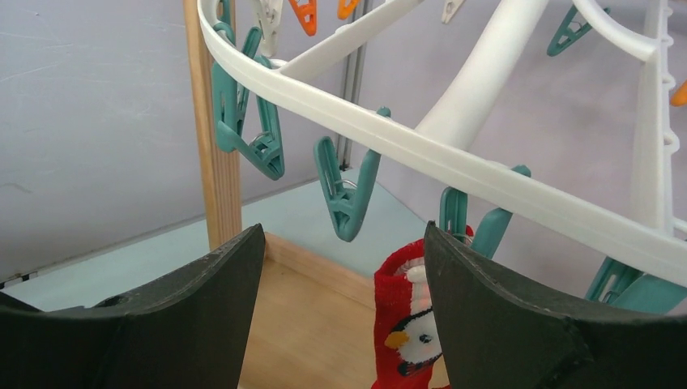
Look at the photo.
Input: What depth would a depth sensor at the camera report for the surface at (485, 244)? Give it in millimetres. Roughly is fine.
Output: 151 mm
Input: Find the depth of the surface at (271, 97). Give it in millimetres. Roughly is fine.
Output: 167 mm
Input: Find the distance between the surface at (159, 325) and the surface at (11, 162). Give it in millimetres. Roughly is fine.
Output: 624 mm
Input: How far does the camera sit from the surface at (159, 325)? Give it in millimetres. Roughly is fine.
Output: 65 mm
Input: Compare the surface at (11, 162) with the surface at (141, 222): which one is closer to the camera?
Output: the surface at (11, 162)
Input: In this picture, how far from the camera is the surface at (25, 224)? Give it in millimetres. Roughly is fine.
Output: 551 mm
